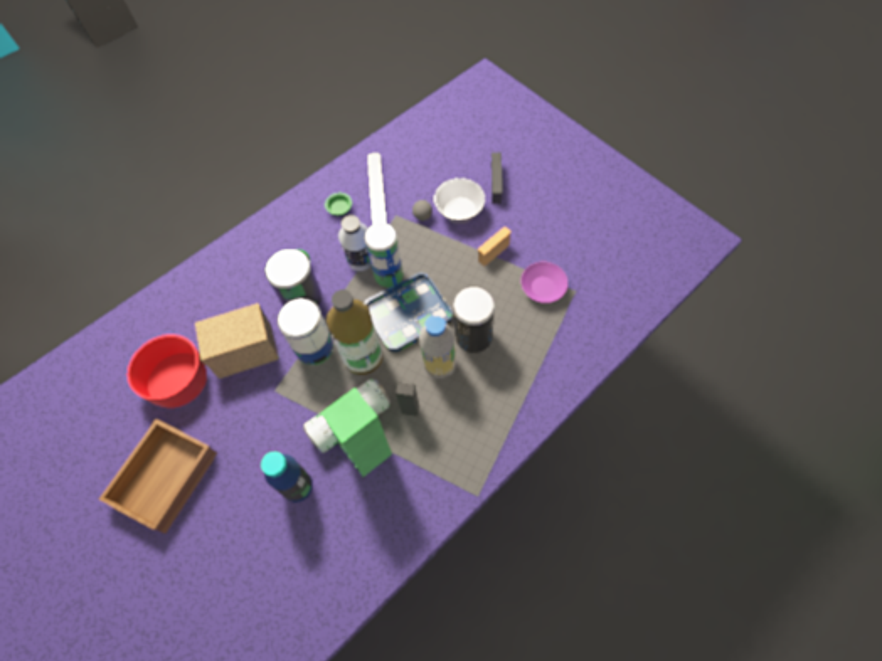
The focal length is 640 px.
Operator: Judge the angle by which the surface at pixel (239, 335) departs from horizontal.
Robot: 0 degrees.
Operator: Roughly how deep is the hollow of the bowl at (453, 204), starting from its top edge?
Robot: 0.039 m.
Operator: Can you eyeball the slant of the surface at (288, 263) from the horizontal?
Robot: 0 degrees.
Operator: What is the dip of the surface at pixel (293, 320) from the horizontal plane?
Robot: 0 degrees.
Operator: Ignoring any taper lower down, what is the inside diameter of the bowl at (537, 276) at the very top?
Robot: 0.081 m.
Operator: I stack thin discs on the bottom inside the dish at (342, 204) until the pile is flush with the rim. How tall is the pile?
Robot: 0.014 m.
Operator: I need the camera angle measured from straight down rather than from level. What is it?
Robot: 26 degrees.
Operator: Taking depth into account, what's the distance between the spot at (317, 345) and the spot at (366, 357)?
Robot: 0.082 m.
